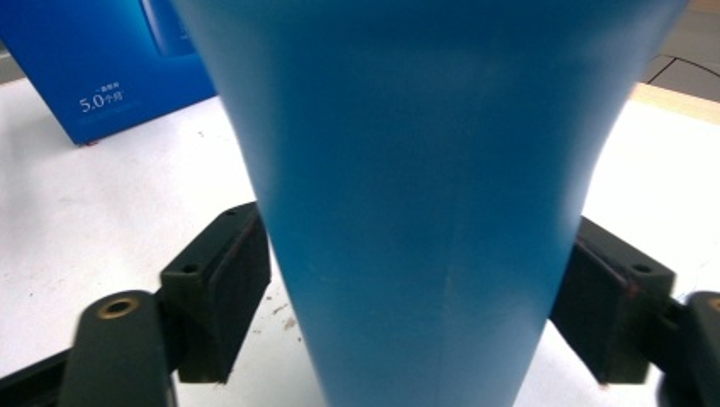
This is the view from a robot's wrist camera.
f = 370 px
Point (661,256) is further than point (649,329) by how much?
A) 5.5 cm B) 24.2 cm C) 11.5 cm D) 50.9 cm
C
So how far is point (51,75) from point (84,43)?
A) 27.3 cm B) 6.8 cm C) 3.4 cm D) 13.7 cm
C
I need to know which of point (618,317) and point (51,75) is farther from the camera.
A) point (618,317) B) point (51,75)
B
